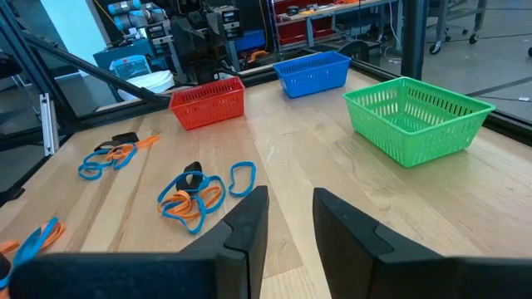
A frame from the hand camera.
Along the line the hand is pointing, how far ahead of the fingertips does the green basket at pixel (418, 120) lie?
(A) 18.7 centimeters
(B) 75.5 centimeters
(C) 47.4 centimeters
(D) 29.8 centimeters

D

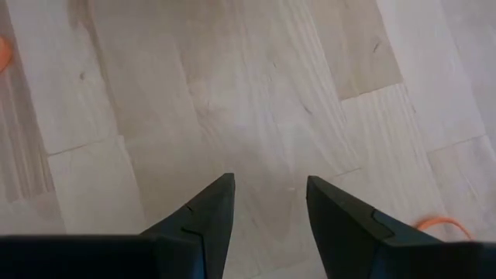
Along the line the hand is pointing, how far ahead of the fingertips does the orange strip at pixel (428, 223) lie?
(A) 2.0 centimeters
(B) 0.5 centimeters
(C) 1.0 centimeters
(D) 3.9 centimeters

D

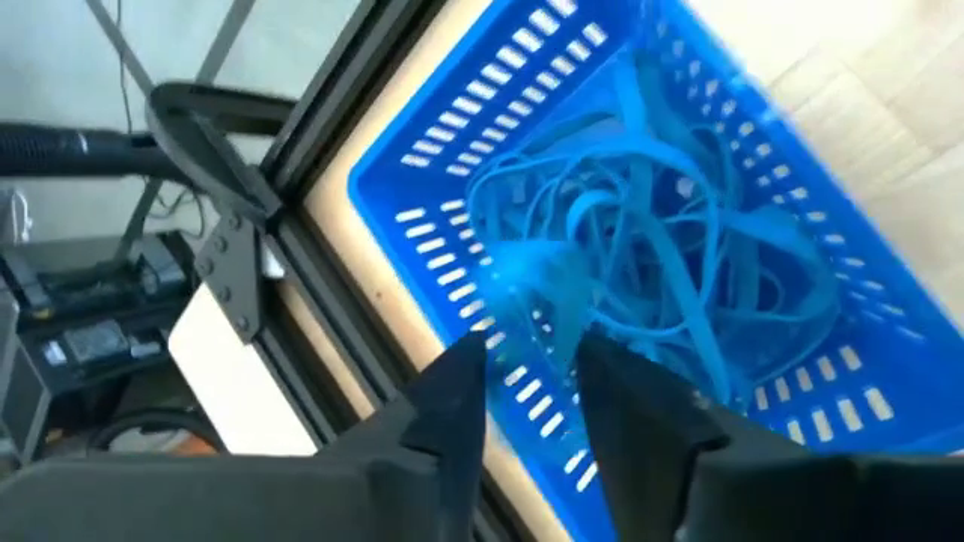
Along the line the hand is pointing, how far ahead of the fingertips does the blue basket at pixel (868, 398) lie?
(A) 2.3 centimeters
(B) 1.1 centimeters

B

